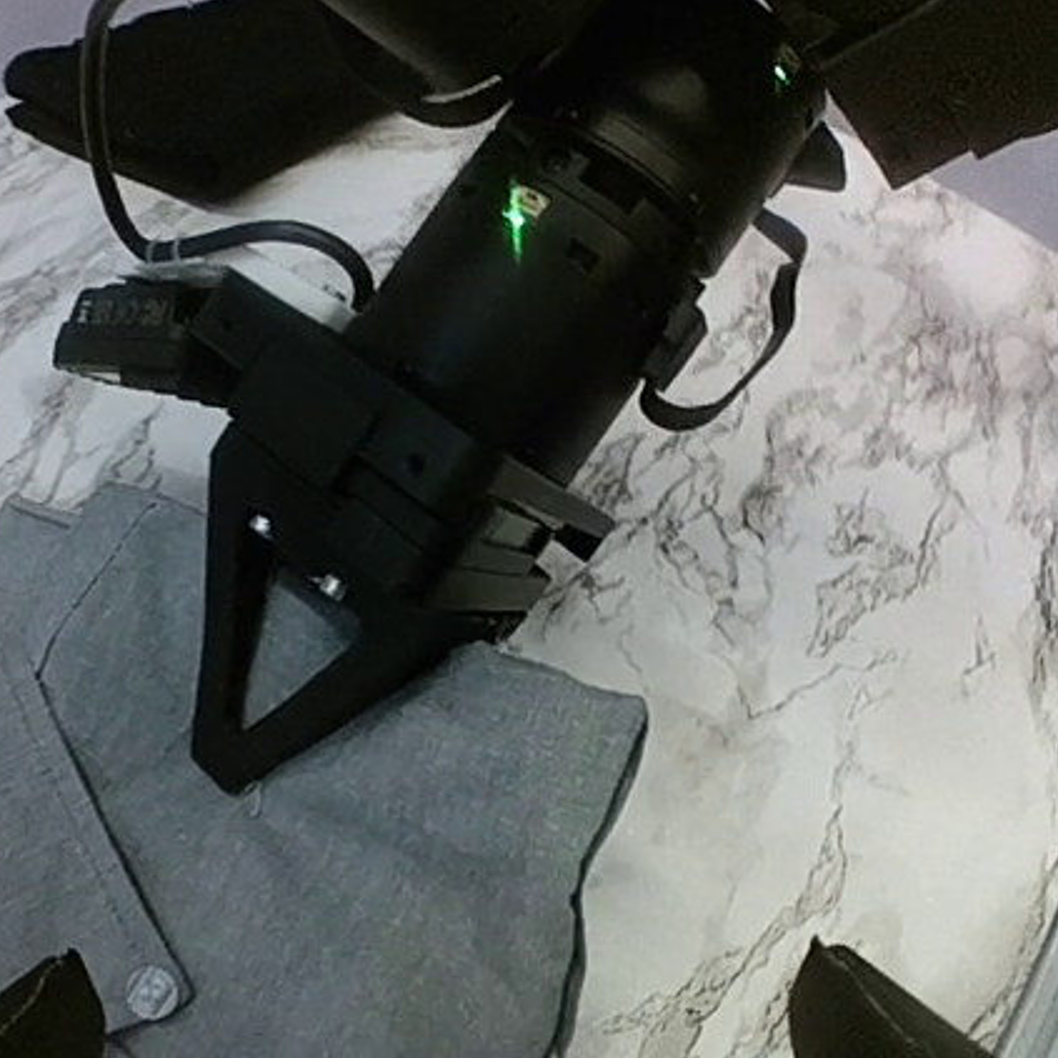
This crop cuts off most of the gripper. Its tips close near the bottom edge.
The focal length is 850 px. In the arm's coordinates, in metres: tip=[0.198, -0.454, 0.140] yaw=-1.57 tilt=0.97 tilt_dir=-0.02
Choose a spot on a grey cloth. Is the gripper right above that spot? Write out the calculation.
Grey cloth: at (336, 956)
Where the gripper would land: (440, 1021)
Error right in the picture ≈ -0.023 m
Error up in the picture ≈ 0.015 m
Picture right, in the arm's axes = (cos(yaw), sin(yaw)) = (cos(-1.57), sin(-1.57)) = (0.001, -1.000)
Picture up, in the arm's axes = (-sin(yaw), cos(yaw)) = (1.000, 0.001)
Move = error right * picture right + error up * picture up = -0.023 * (0.001, -1.000) + 0.015 * (1.000, 0.001) = (0.015, 0.023) m
Target = tip + move = (0.198, -0.454) + (0.015, 0.023) = (0.213, -0.431) m
Distance to move = sqrt(0.015^2 + 0.023^2) = 0.027 m
Lined up (within 0.02 m)? 0.027 >= 0.02, so no
